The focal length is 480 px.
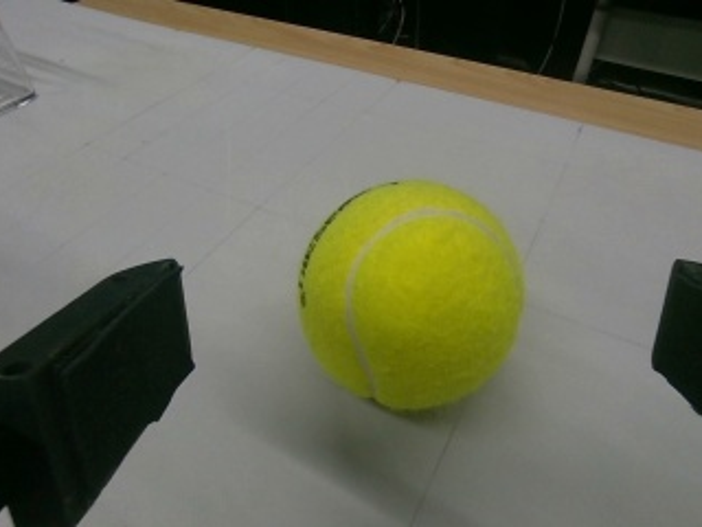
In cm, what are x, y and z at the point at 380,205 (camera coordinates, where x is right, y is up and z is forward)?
(0.8, 1.5, 12.3)

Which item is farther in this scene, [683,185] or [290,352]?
[683,185]

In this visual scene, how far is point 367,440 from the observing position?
0.15m

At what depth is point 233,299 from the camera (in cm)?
18.7

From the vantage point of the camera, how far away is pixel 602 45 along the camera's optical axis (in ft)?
4.14

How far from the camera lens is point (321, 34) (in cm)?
41.6

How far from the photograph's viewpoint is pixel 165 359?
8.2 cm

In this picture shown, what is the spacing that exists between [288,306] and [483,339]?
0.289ft

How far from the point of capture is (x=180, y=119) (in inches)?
11.25

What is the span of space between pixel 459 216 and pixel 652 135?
23.5cm

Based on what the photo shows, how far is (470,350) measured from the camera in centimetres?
11.6

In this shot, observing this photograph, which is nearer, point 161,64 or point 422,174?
point 422,174

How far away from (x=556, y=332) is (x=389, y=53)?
287mm

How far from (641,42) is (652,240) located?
1.32m

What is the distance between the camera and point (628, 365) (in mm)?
159

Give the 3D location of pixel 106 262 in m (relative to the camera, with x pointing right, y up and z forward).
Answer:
(-0.101, 0.000, 0.204)

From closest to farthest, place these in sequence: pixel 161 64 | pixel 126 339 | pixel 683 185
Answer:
1. pixel 126 339
2. pixel 683 185
3. pixel 161 64
